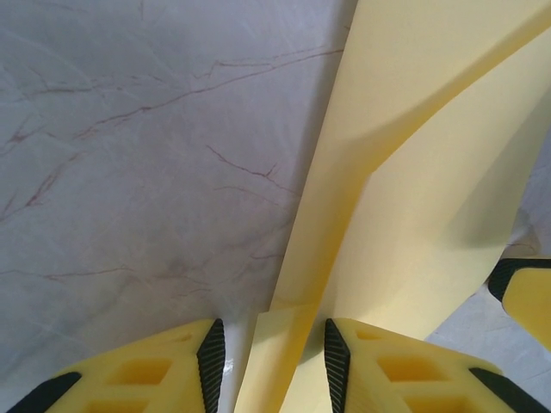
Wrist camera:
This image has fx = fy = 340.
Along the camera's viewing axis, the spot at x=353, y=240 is 4.0 inches out.
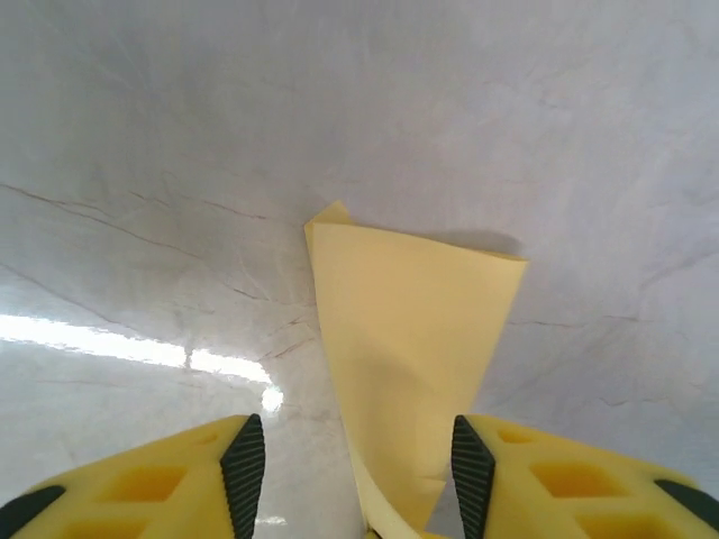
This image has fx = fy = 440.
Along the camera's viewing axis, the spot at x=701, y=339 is 9.7 inches out.
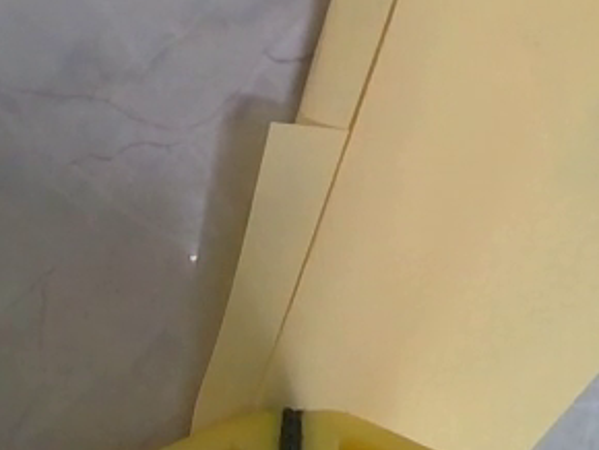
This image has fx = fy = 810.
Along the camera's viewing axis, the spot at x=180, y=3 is 2.9 inches out.
